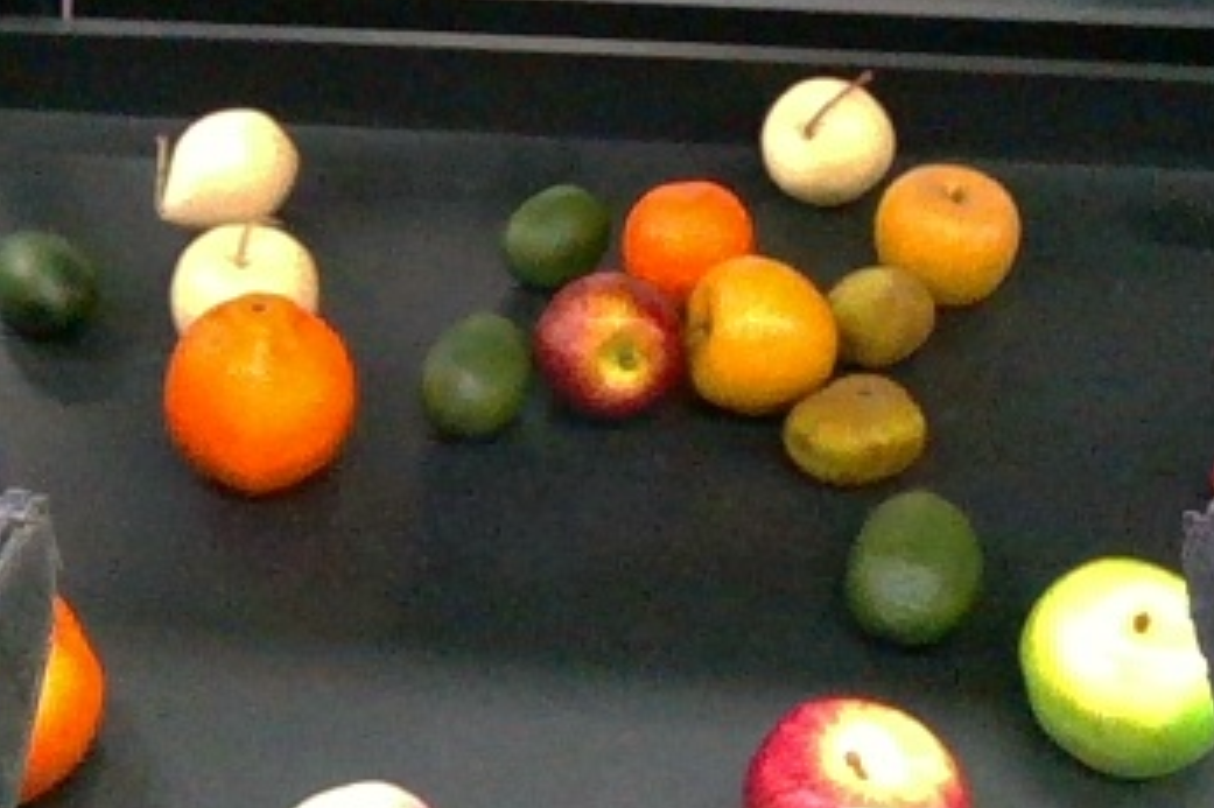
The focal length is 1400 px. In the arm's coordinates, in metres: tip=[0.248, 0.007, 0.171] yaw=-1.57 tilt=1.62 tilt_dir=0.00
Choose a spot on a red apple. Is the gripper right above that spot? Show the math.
Red apple: pixel (858, 799)
Going straight down, the gripper lands: below the image
Gap right in the image ≈ 0.110 m
Gap up in the image ≈ 0.269 m
Image right, in the arm's axes = (cos(yaw), sin(yaw)) = (cos(-1.57), sin(-1.57)) = (0.001, -1.000)
Image up, in the arm's axes = (-sin(yaw), cos(yaw)) = (1.000, 0.001)
Move = gap right · image right + gap up · image up = 0.110 · (0.001, -1.000) + 0.269 · (1.000, 0.001) = (0.269, -0.110) m
Target = tip + move = (0.248, 0.007) + (0.269, -0.110) = (0.517, -0.103) m
Length of the move = √(0.269² + (-0.110)²) = 0.291 m
Lined up (within 0.02 m)? 0.291 ≥ 0.02, so no
